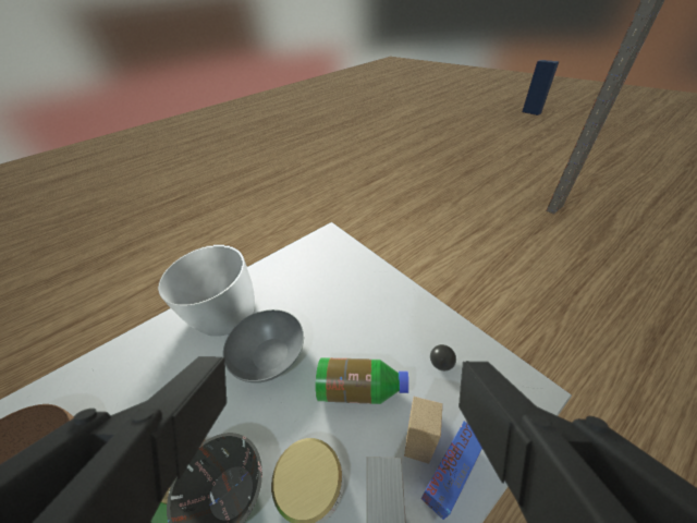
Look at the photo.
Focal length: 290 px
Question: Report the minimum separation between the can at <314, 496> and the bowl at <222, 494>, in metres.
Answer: 0.012m.

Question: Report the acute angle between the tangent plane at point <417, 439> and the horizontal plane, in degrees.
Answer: 90 degrees.

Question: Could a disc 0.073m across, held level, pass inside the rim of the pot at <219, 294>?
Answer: Yep.

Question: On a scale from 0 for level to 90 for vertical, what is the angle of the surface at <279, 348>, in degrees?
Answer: 1 degree.

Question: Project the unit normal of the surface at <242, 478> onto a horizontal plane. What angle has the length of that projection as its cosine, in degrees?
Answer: 90 degrees.

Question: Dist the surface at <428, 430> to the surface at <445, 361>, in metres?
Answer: 0.151m.

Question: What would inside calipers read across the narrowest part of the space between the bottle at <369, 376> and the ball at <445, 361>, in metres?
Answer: 0.045m.

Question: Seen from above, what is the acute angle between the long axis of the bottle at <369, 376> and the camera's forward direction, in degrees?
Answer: 81 degrees.

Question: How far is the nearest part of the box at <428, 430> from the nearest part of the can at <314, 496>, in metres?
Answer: 0.081m.

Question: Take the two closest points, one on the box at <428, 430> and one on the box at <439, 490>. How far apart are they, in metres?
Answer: 0.010m.

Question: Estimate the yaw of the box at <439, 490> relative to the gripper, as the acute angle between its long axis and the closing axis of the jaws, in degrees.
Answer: 49 degrees.

